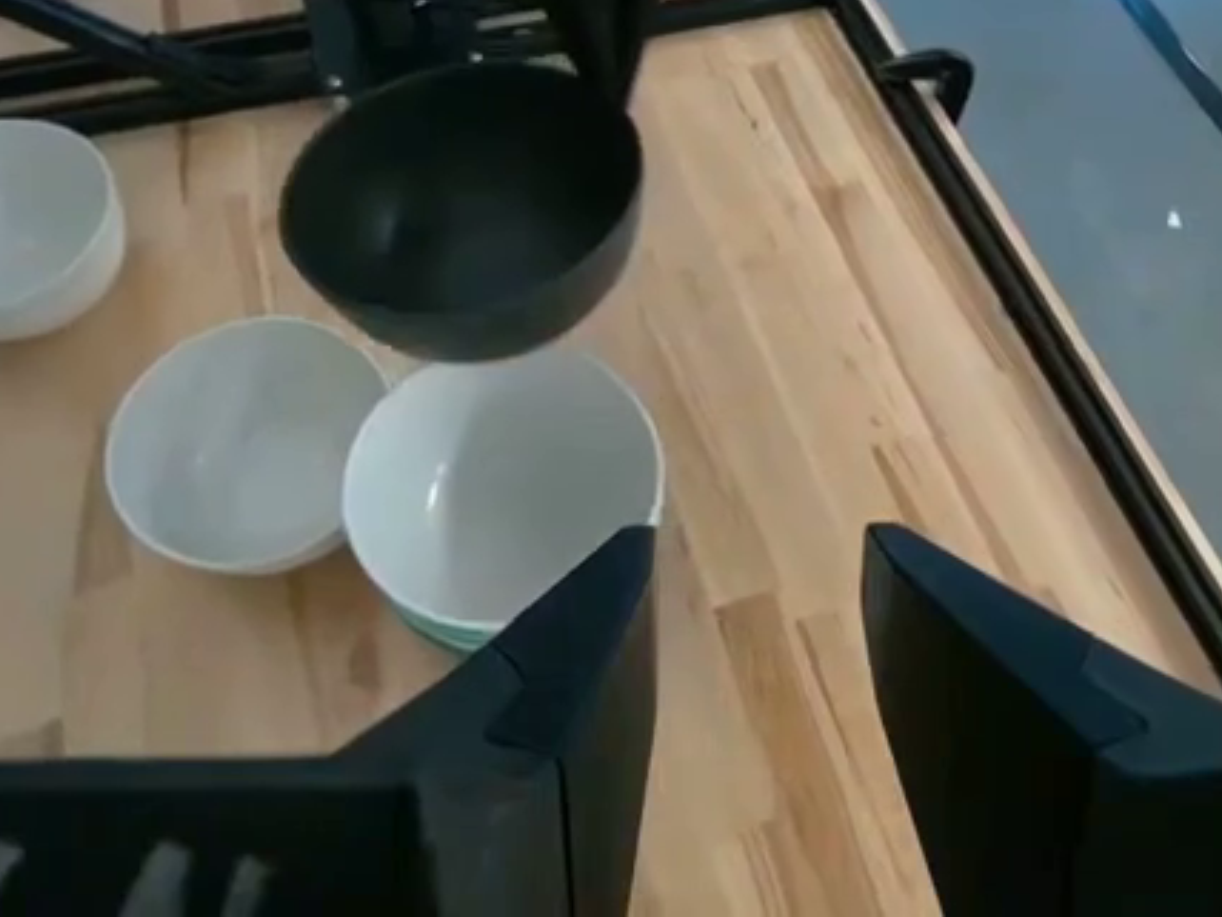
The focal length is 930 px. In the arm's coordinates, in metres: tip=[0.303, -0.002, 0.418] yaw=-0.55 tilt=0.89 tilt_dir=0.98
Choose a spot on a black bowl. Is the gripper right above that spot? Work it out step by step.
Black bowl: pixel (458, 215)
Spot straight below the gripper: (661, 861)
Error right in the picture ≈ -0.102 m
Error up in the picture ≈ 0.248 m
Picture right, in the arm's axes = (cos(yaw), sin(yaw)) = (cos(-0.55), sin(-0.55)) = (0.853, -0.523)
Picture up, in the arm's axes = (-sin(yaw), cos(yaw)) = (0.523, 0.853)
Move = error right × picture right + error up × picture up = -0.102 × (0.853, -0.523) + 0.248 × (0.523, 0.853) = (0.043, 0.265) m
Target = tip + move = (0.303, -0.002) + (0.043, 0.265) = (0.346, 0.263) m
Distance to move = √(0.043² + 0.265²) = 0.268 m
Lined up (within 0.02 m)? 0.268 ≥ 0.02, so no
